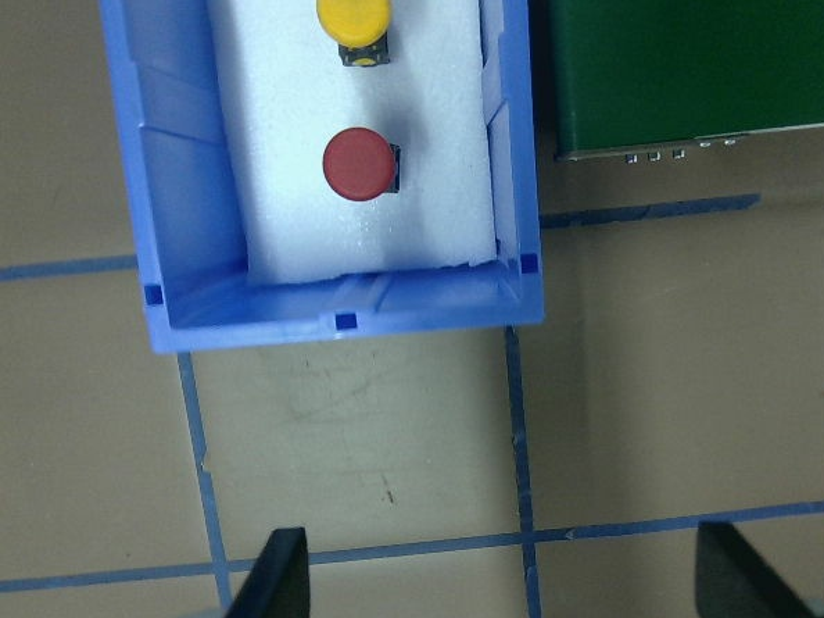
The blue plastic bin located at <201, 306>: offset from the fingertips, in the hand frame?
Left by 0.15m, then up by 0.04m, then forward by 0.19m
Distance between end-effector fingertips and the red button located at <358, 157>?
Roughly 0.23m
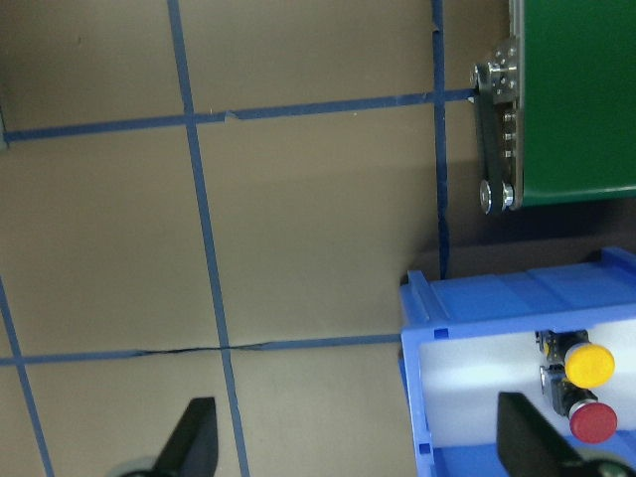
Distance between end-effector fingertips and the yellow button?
Roughly 0.30m
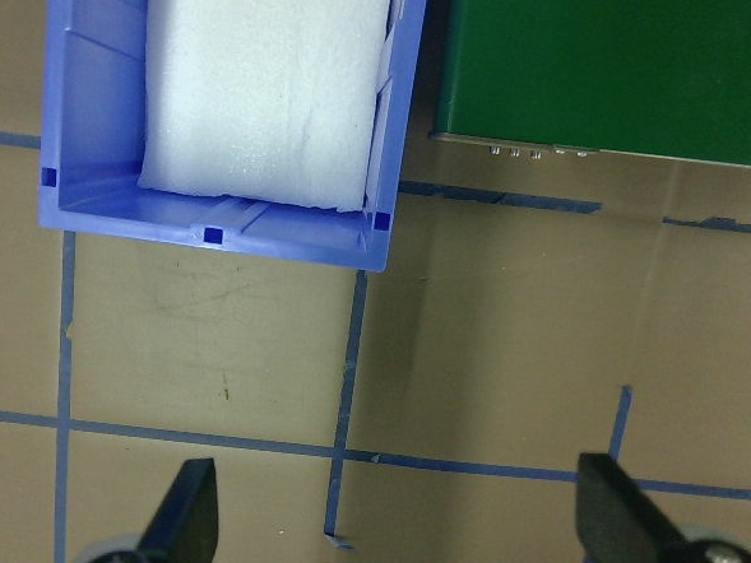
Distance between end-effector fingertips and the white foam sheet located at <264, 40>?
Roughly 0.34m
